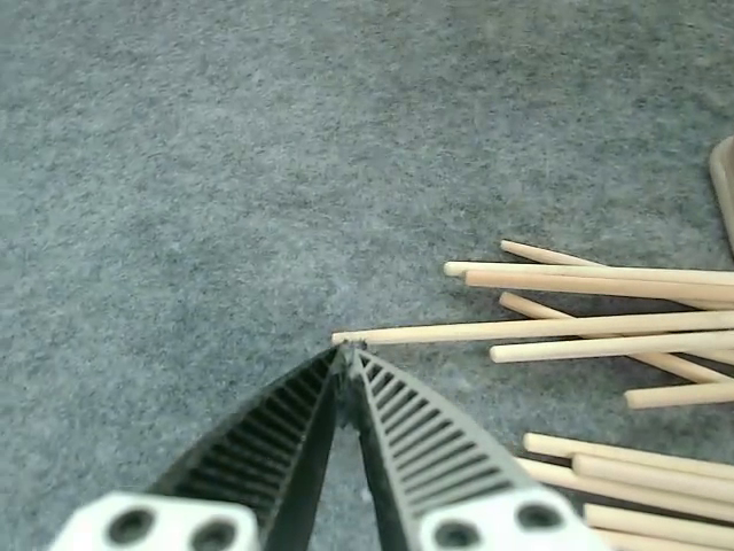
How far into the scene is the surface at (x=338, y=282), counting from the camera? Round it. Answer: The depth is 8 in.
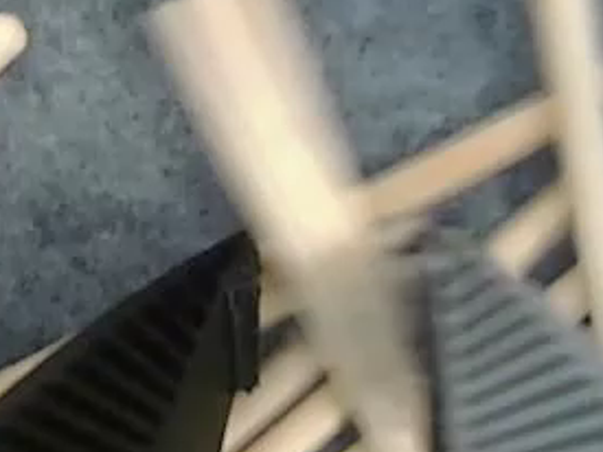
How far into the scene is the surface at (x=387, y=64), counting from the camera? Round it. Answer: The depth is 5 in.
